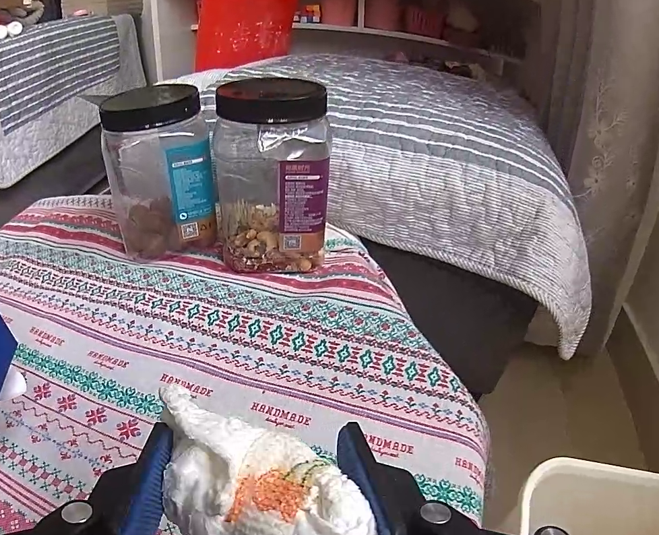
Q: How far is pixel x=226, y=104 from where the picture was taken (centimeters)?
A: Maybe 30.5 cm.
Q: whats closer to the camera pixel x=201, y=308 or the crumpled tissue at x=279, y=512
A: The crumpled tissue at x=279, y=512.
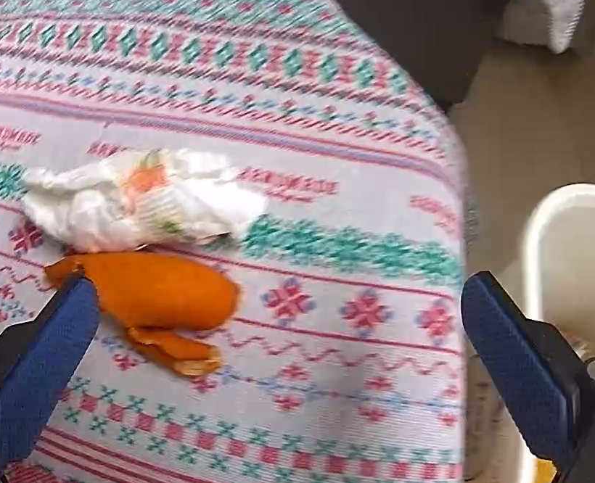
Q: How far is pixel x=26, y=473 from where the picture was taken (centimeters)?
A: Maybe 13.1 cm.
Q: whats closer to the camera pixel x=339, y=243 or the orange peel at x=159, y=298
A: The orange peel at x=159, y=298.
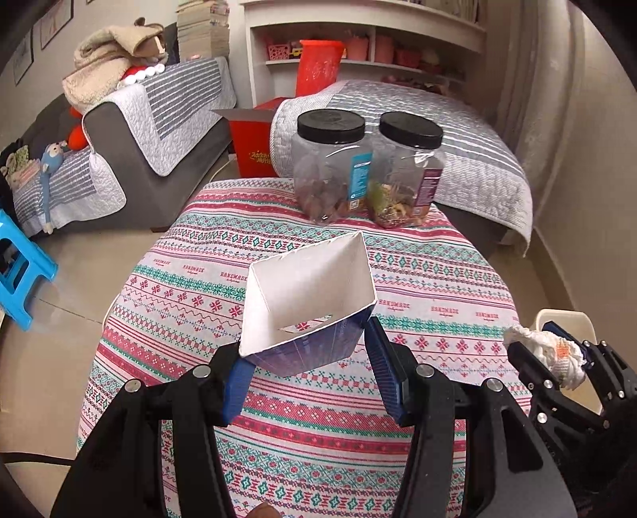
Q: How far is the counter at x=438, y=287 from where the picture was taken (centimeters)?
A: Maybe 30.8 cm.
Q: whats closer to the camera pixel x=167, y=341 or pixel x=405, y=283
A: Pixel x=167, y=341.
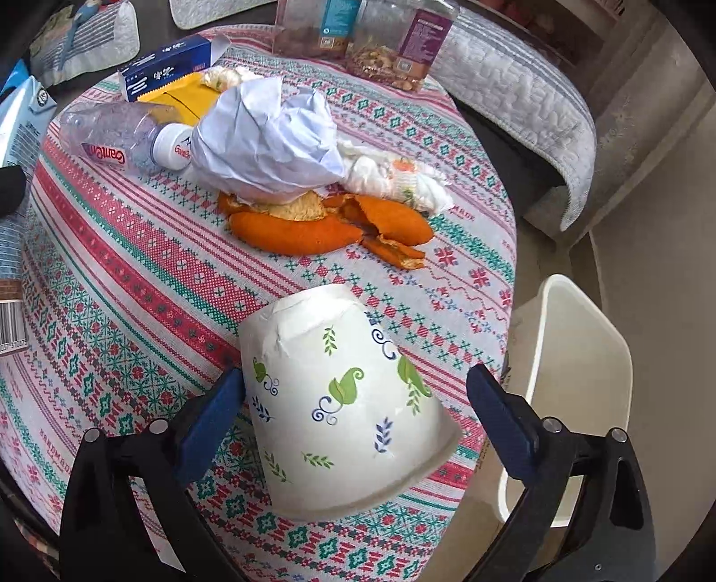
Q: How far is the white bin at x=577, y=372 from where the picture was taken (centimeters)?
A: Maybe 28.4 cm.
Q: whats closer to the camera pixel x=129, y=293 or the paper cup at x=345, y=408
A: The paper cup at x=345, y=408.
